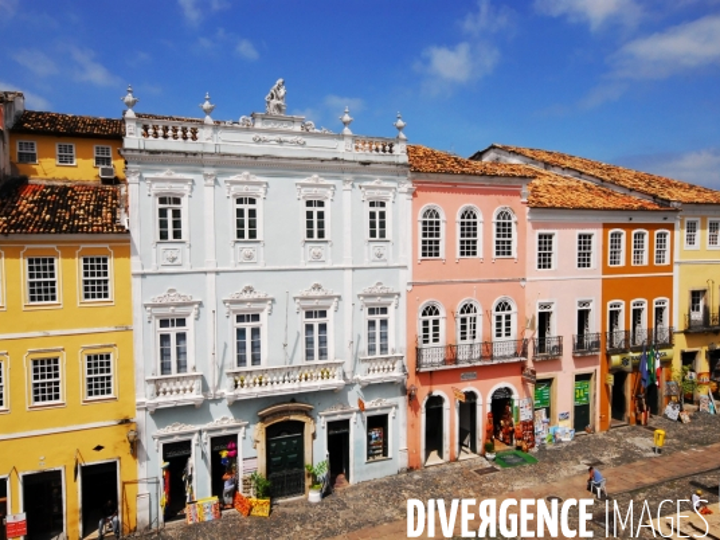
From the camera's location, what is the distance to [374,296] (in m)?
21.7

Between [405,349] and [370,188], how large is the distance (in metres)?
6.95

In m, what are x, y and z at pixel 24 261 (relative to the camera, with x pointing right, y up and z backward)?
(-10.85, 0.28, -16.89)

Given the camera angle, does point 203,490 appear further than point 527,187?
No

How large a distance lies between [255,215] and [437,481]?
1298 cm

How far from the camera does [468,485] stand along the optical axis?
21.3m

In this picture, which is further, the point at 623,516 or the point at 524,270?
the point at 524,270

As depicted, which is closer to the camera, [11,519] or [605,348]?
[11,519]

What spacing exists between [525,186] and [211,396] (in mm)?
16573

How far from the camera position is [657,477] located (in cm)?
2199

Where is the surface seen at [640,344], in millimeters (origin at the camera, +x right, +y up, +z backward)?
(14660, -3901, -27756)

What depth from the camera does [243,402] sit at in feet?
64.2

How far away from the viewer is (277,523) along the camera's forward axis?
60.9ft

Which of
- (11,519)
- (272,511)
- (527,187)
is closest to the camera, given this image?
(11,519)

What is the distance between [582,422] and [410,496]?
11345mm

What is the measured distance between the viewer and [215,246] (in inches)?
755

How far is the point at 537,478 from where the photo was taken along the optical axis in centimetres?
2186

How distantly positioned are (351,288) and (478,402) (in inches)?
327

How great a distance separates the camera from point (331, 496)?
20566mm

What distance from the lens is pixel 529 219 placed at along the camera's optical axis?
24793 millimetres

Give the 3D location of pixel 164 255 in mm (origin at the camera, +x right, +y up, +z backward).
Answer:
(-6944, 503, -18599)

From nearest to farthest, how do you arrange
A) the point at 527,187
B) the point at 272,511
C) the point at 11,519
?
the point at 11,519, the point at 272,511, the point at 527,187

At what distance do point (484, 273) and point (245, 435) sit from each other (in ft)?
40.7
